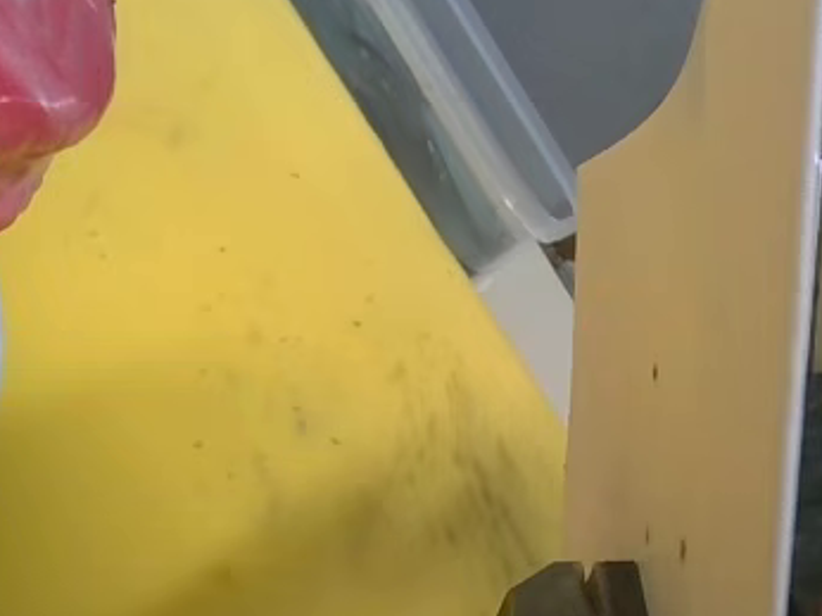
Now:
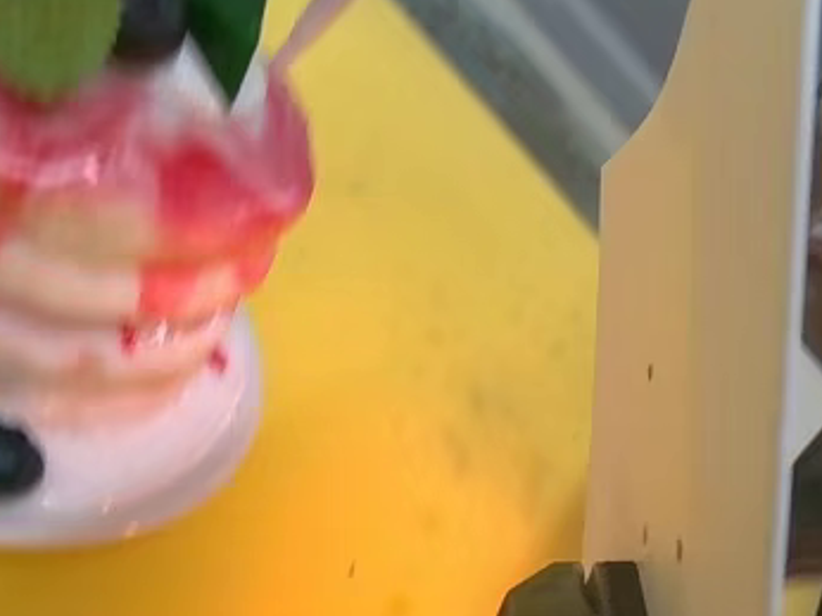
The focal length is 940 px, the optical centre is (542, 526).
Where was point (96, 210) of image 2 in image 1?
out of view
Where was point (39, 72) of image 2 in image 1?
out of view
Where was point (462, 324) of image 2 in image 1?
[288, 327]
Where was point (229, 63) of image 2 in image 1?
out of view
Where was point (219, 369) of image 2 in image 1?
out of view
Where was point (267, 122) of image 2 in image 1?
out of view
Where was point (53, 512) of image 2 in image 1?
out of view
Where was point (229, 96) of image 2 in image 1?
out of view
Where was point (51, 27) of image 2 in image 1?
out of view
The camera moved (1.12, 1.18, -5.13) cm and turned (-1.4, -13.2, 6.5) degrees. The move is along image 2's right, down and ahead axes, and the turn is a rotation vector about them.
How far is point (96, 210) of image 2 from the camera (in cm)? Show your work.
Match in image 1: out of view, so can't triangulate
Depth by eye ~ 13.5 cm
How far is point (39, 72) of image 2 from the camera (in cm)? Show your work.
Match in image 1: out of view, so can't triangulate
Depth by eye ~ 12.0 cm
